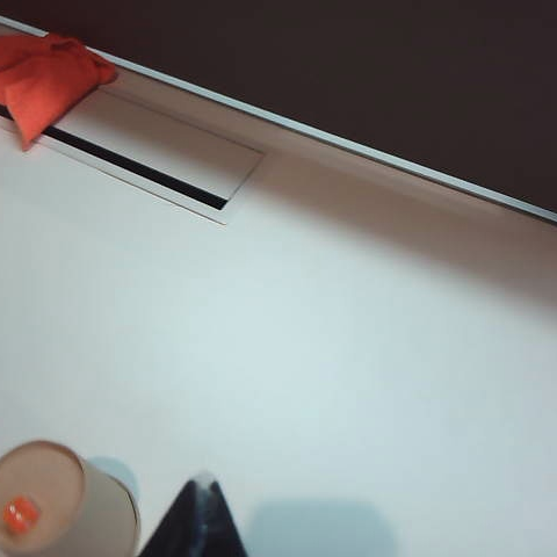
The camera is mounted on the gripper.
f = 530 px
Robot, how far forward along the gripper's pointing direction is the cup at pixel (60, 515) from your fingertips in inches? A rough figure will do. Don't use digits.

Four inches.

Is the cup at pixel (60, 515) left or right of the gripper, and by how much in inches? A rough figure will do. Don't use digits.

Left three inches.

